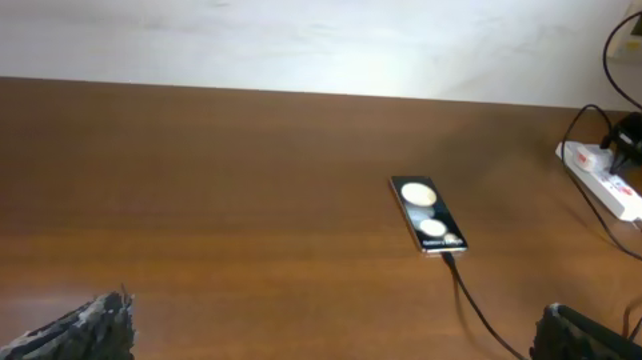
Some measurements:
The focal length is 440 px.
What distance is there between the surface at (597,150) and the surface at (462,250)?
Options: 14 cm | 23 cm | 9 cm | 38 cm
38 cm

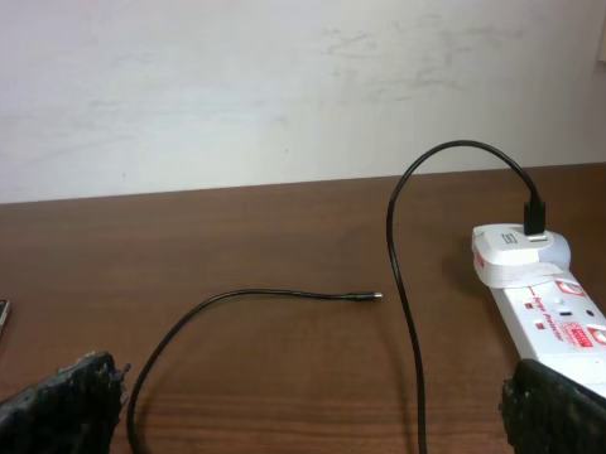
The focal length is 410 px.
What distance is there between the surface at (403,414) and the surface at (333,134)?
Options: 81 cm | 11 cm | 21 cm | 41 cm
41 cm

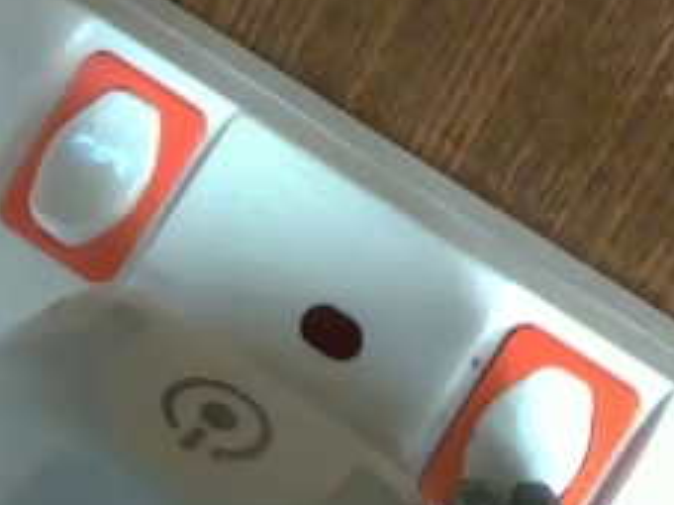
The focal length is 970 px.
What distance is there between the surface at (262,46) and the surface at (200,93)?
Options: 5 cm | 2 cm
2 cm

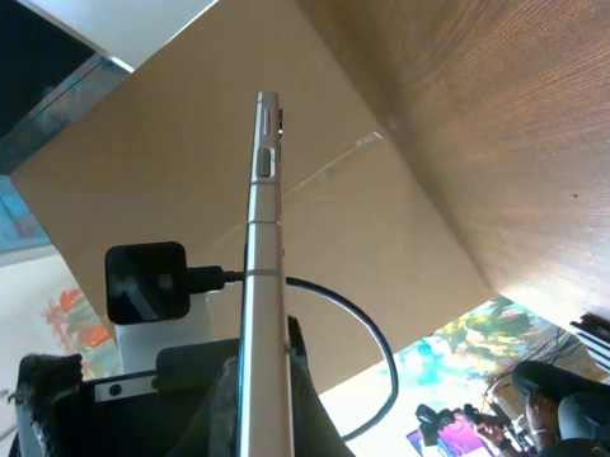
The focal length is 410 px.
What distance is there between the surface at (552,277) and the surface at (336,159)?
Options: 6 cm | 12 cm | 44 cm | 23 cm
44 cm

